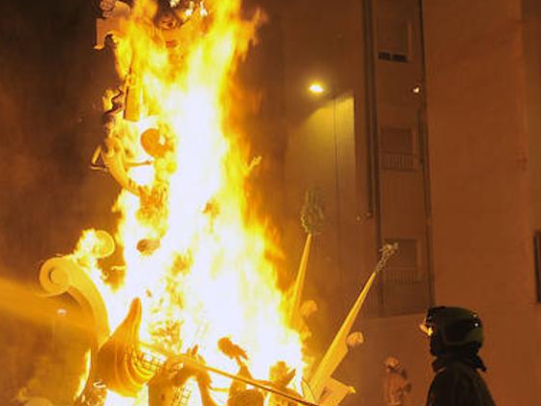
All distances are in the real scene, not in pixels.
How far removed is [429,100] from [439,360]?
2079 cm

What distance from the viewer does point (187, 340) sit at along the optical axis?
12.2m

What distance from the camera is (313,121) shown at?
32.2m

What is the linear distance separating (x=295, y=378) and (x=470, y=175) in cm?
1395

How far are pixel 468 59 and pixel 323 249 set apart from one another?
8.57 m

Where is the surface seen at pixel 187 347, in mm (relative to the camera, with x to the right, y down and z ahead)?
(-968, 1677, 12140)

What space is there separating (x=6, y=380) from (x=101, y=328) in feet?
64.4

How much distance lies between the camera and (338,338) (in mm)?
12145

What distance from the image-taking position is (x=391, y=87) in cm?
3130

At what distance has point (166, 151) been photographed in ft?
41.6

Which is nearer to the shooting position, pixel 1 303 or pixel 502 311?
pixel 502 311

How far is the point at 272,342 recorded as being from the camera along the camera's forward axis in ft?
41.7

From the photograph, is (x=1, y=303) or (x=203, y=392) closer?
(x=203, y=392)

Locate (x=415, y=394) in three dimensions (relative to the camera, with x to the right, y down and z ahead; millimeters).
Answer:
(3672, 4868, 26893)

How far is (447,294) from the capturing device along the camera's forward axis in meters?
25.3

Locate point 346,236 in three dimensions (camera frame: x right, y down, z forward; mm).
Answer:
(2178, 973, 30866)

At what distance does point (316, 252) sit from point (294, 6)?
7.69 metres

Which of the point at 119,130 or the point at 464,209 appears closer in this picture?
the point at 119,130

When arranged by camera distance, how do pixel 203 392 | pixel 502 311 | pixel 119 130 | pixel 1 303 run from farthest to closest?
pixel 1 303, pixel 502 311, pixel 119 130, pixel 203 392

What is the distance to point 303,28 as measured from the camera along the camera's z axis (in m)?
32.8

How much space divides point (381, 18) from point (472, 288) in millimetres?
10093

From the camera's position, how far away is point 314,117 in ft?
106

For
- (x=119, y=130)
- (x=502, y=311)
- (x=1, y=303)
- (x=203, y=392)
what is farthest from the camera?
(x=1, y=303)
